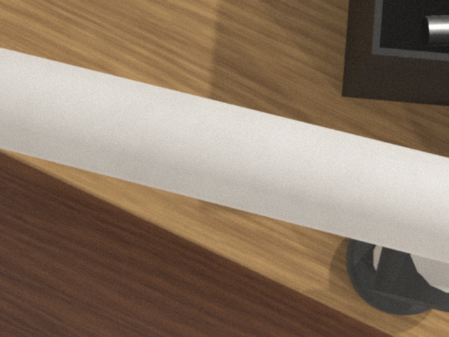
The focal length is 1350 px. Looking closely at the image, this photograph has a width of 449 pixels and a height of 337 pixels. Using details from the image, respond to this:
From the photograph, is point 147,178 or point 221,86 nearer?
point 147,178

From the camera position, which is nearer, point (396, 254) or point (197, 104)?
point (197, 104)

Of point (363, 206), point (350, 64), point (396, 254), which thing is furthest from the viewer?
point (350, 64)

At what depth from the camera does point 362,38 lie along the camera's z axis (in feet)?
3.853

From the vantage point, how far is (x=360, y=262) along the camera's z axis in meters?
1.263

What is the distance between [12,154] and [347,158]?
57.3 centimetres

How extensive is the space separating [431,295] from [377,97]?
0.270 meters

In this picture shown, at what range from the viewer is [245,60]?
4.319 ft

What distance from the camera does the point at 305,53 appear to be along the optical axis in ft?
4.326

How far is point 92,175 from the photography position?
1301mm

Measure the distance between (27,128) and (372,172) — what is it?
21.2 centimetres

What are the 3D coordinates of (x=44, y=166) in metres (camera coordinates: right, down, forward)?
(-0.174, -0.002, 1.301)

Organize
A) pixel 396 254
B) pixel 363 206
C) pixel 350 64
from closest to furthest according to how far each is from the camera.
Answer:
pixel 363 206 < pixel 396 254 < pixel 350 64

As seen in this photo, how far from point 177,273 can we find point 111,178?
2.421ft

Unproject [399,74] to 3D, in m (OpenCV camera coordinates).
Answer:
(0.152, -0.082, 1.172)

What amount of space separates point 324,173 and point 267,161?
3.5 cm

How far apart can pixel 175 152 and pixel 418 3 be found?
0.579 metres

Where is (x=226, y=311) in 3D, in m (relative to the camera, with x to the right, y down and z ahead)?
(0.003, 0.214, 2.019)

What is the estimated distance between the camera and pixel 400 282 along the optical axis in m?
1.099

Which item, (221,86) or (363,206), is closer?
(363,206)

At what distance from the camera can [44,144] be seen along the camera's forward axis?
2.721 ft

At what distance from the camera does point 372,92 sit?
1275 millimetres

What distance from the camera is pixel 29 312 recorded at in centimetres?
201.1
